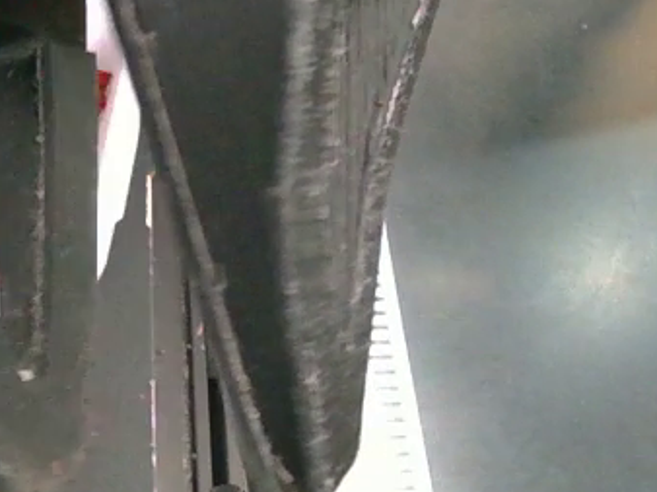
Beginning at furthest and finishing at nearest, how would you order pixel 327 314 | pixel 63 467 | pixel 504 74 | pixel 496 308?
pixel 504 74
pixel 496 308
pixel 63 467
pixel 327 314

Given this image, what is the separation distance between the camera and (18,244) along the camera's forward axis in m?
0.096

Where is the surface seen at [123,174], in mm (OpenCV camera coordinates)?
(-120, -42, 438)

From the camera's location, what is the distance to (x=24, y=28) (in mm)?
99

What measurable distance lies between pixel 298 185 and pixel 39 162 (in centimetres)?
5.5

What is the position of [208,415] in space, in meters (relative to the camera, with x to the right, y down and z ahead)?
(-0.076, 0.108, 0.481)

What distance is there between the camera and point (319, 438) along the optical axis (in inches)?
2.85

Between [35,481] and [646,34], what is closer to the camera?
[35,481]

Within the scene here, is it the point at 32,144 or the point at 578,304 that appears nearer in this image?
the point at 32,144

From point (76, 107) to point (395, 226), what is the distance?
0.482 metres

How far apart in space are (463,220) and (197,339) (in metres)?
0.228

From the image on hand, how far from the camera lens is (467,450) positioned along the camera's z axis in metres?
0.504

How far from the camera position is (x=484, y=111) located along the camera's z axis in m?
0.665

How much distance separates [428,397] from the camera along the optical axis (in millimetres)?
516

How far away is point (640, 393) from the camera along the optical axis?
0.557m

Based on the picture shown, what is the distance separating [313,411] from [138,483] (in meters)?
0.410

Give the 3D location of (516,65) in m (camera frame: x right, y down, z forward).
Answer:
(0.167, -0.162, 0.703)

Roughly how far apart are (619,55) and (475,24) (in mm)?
141

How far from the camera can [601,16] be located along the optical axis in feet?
2.512

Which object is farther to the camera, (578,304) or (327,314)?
(578,304)

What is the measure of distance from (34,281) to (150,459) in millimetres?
387

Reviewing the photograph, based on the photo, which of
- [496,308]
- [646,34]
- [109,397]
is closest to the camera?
[109,397]

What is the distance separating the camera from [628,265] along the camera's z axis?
614 mm
